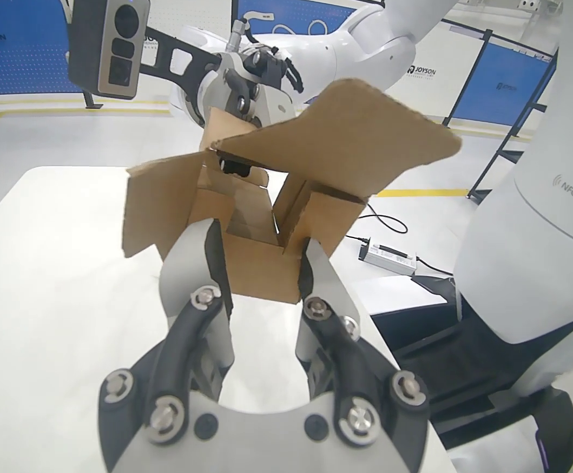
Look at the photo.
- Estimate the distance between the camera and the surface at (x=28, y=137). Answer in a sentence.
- It's roughly 72.6 inches from the lens.
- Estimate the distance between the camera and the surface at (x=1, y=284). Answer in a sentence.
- It's roughly 11.6 inches from the lens.
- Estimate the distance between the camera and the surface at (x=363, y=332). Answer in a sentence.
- It's roughly 14.5 inches from the lens.
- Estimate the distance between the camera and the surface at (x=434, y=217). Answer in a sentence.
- It's roughly 73.5 inches from the lens.
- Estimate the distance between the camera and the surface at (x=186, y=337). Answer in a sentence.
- It's roughly 2.9 inches from the lens.
